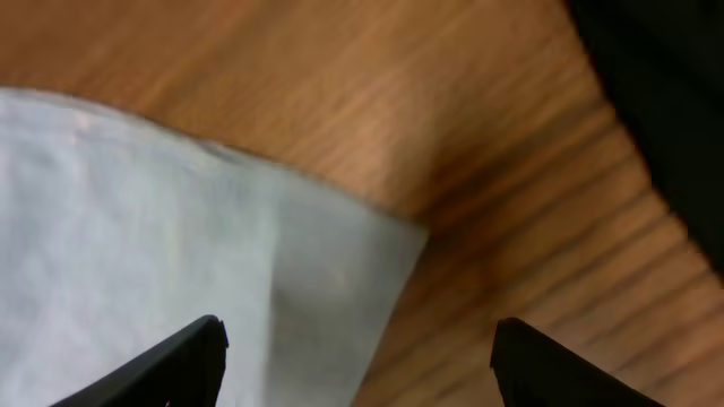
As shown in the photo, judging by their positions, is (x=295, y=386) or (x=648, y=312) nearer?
(x=648, y=312)

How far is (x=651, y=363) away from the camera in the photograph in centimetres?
10.8

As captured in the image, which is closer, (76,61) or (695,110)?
(695,110)

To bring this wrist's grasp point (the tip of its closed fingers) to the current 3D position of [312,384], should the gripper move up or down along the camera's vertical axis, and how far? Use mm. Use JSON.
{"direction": "down", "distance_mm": 30}

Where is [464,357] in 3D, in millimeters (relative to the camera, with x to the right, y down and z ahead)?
(34, 51, 119)

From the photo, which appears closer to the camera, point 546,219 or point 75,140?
point 546,219

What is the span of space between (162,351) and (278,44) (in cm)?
9.5

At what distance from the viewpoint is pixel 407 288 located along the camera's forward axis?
12.0 centimetres

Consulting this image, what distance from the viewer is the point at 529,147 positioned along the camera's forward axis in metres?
0.108

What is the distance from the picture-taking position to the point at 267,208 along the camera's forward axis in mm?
126

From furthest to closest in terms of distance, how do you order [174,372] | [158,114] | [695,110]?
[158,114] → [695,110] → [174,372]

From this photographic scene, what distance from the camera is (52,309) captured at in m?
0.147

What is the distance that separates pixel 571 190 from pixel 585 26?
0.045 metres

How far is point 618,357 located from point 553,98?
0.263ft

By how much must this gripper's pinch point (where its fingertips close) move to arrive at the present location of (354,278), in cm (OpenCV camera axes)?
(-0.1, -0.9, 2.8)

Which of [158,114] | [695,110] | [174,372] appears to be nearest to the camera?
[174,372]

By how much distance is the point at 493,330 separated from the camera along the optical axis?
0.380 feet

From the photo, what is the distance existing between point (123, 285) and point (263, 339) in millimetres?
59

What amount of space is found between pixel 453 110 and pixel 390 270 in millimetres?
54

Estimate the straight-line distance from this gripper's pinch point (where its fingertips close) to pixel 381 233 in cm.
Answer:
3.6

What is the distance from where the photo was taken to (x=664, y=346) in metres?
0.107

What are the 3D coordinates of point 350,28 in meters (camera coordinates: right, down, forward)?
(-0.003, -0.054, 0.115)

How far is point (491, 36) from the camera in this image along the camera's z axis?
0.352ft

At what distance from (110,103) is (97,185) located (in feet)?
0.101

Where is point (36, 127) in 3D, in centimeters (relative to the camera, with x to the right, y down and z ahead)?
(-12.3, -2.9, 13.9)

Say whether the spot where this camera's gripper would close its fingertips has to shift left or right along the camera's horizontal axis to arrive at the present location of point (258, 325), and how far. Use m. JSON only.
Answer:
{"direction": "left", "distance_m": 0.036}

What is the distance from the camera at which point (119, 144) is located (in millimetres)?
132
